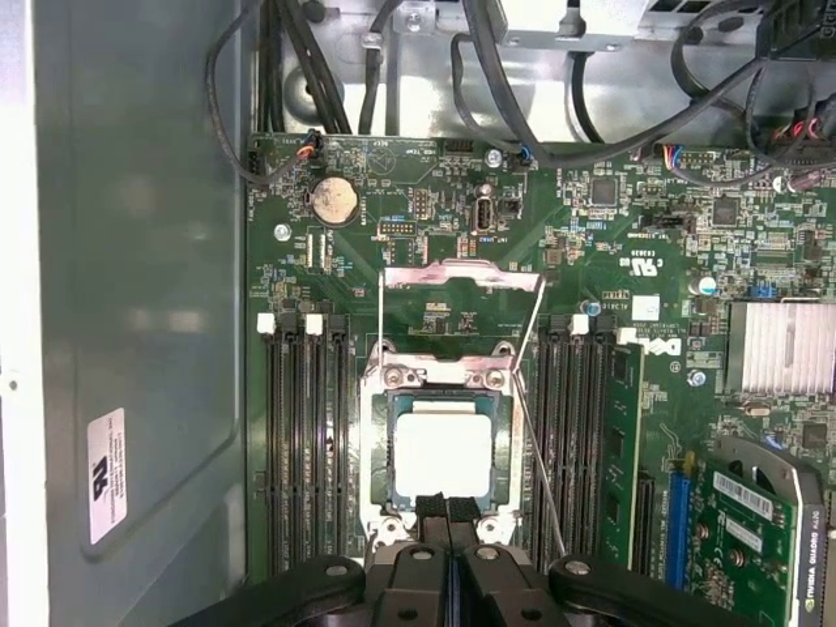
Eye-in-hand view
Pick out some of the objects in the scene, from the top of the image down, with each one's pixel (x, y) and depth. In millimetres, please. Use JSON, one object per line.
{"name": "black cable", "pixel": [306, 32], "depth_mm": 234}
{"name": "black cable", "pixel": [485, 43], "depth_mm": 164}
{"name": "black cable", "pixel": [274, 50], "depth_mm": 243}
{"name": "black cable", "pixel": [374, 58], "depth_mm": 244}
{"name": "black cable", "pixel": [579, 60], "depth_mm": 238}
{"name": "black cable", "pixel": [209, 76], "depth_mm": 188}
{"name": "black cable", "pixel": [691, 86], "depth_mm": 225}
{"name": "black cable", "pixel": [261, 106], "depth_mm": 243}
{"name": "black cable", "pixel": [470, 123], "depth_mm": 233}
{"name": "black RAM slot", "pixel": [338, 324], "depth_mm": 222}
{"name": "black RAM slot", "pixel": [316, 345], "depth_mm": 234}
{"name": "silver heatsink", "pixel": [775, 348], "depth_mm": 236}
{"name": "green computer motherboard", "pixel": [625, 363], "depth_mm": 225}
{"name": "black RAM slot", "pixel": [290, 382], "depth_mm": 237}
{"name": "black RAM slot", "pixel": [274, 480], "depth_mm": 242}
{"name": "blue expansion slot", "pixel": [677, 537], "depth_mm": 245}
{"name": "black RAM slot", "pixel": [643, 542], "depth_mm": 248}

